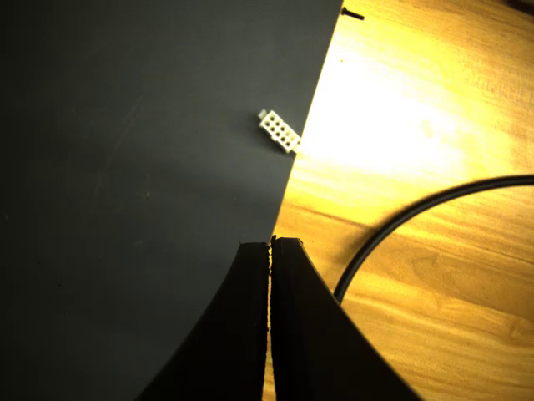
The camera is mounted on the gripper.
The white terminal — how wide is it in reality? 0.011 metres
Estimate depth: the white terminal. 0.261 metres
